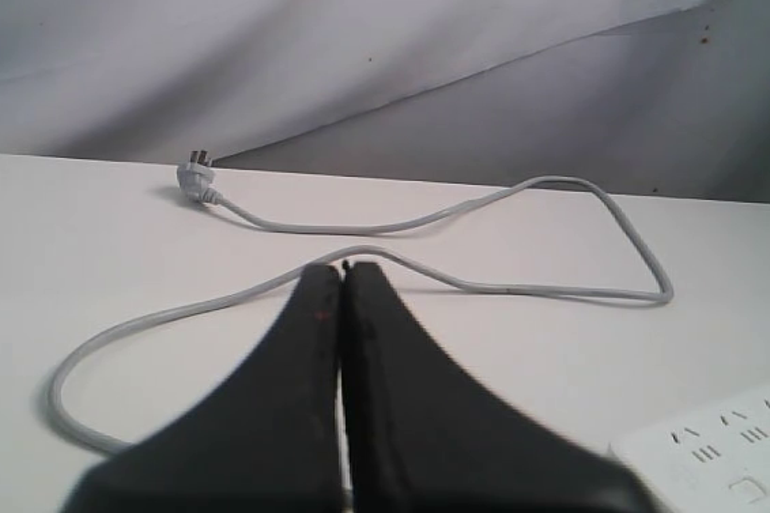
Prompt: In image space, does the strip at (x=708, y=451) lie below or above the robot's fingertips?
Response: below

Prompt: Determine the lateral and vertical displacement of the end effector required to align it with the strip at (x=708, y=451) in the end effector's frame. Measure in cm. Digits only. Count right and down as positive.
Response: (20.4, 21.0)

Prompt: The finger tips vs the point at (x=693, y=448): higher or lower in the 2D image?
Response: higher

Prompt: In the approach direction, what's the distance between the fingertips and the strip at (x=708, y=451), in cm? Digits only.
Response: 19.3

